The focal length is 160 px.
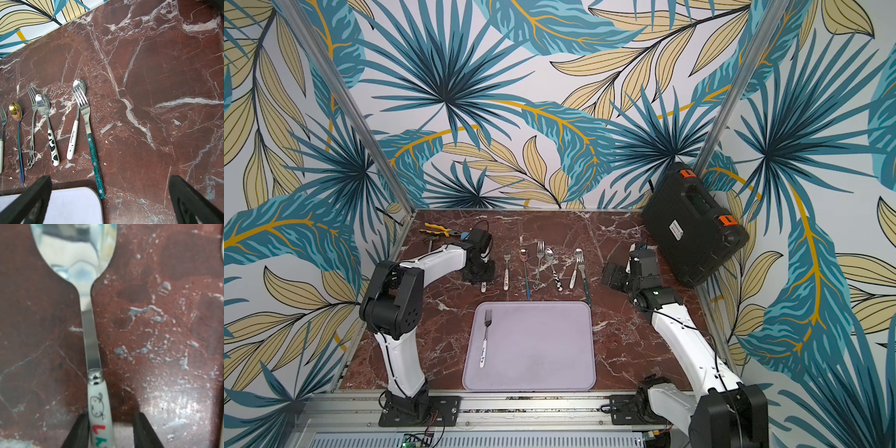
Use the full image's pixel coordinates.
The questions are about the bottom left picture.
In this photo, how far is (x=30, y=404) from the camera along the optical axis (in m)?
0.096

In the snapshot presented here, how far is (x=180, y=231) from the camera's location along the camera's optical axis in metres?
0.077

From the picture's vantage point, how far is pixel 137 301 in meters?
0.084

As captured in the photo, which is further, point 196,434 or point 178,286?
point 196,434

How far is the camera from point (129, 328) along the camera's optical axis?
0.286 feet

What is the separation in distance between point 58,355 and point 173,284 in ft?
0.237

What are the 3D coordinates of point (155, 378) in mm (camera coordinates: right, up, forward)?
(25, -23, 94)

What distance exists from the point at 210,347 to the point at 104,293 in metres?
0.066

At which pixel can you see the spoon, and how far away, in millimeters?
(91, 335), 87 millimeters

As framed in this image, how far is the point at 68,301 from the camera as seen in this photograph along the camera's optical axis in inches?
3.28

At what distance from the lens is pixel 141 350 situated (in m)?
0.090

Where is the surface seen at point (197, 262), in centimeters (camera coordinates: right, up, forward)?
(4.4, 3.6, 8.1)

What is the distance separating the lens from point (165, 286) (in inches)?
3.27

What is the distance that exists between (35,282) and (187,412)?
0.370 ft

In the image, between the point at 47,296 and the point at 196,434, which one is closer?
the point at 47,296

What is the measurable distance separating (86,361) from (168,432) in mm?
68

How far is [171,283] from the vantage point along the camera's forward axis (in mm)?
83
